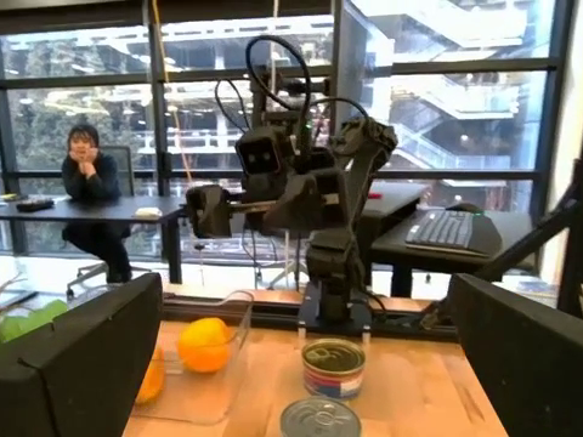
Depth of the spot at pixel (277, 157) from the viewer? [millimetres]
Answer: The depth is 438 millimetres.
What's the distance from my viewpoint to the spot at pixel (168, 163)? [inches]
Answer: The depth is 137.5 inches.
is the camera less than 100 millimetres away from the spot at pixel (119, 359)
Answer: yes
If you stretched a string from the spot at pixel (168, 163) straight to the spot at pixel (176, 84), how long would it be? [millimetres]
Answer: Best guess: 691 millimetres.
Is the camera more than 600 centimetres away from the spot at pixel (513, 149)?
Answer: no
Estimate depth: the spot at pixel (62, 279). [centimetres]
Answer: Around 329.8 centimetres.
